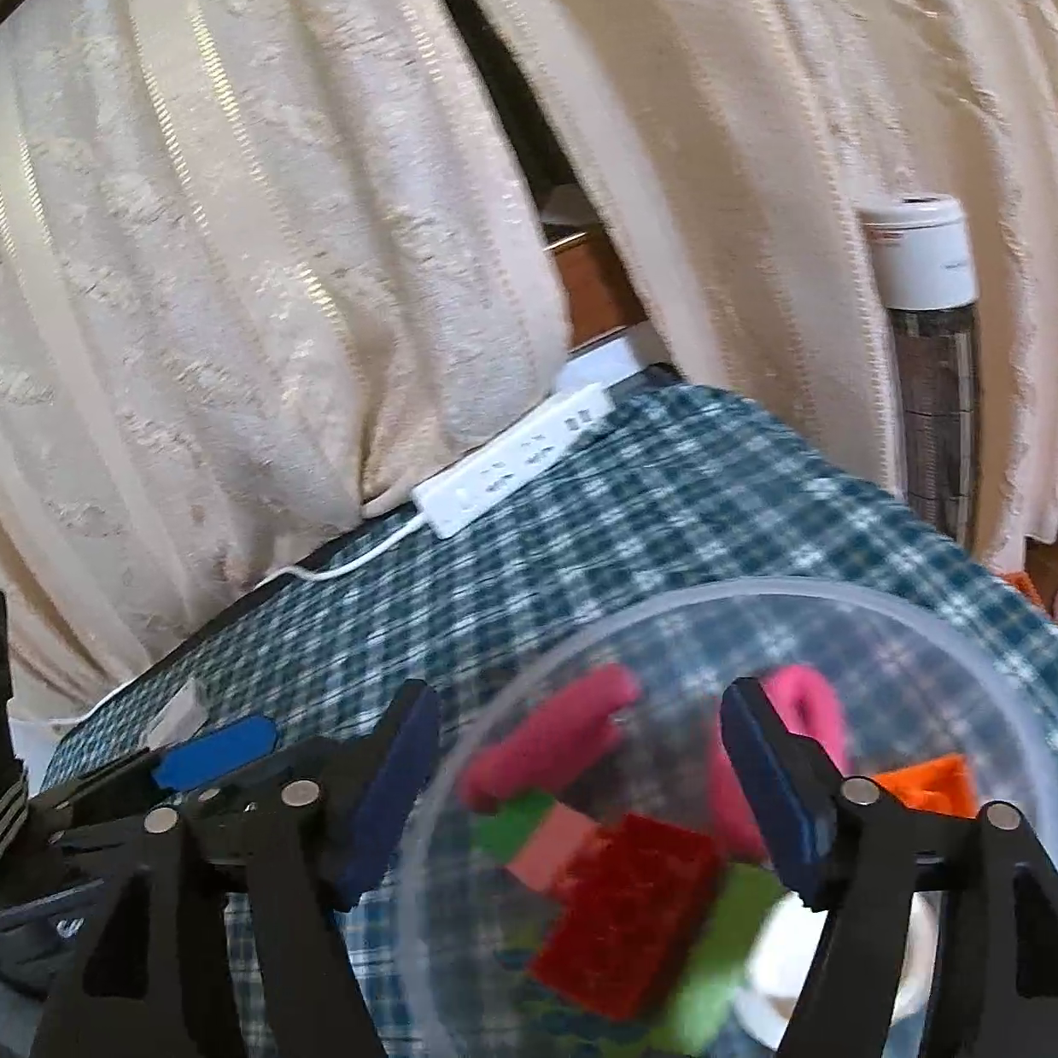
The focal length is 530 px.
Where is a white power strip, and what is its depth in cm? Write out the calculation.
Position in the image: (454, 497)
Endpoints: (424, 517), (608, 396)
Apparent size = √((608 - 424)² + (517 - 396)²) = 220 px
Actual size ≈ 18.5 cm
Distance = focal length × actual size / apparent size = 530 × 18.5 / 220 = 44.6 cm
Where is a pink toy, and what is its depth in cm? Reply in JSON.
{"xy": [569, 732], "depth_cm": 19.0}
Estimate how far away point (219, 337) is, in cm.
32.8
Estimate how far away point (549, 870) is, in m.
0.149
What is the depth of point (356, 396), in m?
0.428
